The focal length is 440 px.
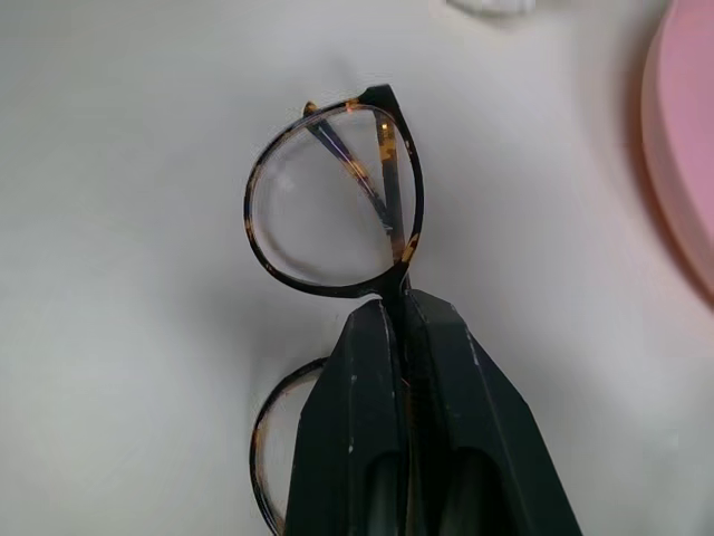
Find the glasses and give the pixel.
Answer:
[334,206]

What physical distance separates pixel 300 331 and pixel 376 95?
0.071 meters

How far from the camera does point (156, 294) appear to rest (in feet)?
0.379

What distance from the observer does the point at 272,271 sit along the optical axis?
0.390ft

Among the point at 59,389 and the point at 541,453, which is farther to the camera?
the point at 59,389

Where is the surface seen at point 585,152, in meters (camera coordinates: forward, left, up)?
(0.162, -0.086, 0.043)

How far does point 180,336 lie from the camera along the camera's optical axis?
0.114 metres

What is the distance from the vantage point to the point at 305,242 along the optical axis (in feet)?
0.397

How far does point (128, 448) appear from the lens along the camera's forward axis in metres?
0.106

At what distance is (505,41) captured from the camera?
16.7cm

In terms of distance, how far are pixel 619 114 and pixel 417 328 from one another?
146 mm

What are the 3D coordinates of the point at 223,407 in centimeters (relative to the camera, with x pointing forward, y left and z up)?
(11.1, 3.3, -3.5)

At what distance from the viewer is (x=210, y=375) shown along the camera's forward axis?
11.3 centimetres

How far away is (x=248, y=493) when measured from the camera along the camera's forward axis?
10.7 cm

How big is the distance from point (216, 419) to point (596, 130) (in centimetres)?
16.5

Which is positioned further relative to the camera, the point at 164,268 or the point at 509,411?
the point at 164,268

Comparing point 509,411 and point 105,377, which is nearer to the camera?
point 509,411

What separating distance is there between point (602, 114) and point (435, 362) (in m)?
0.149
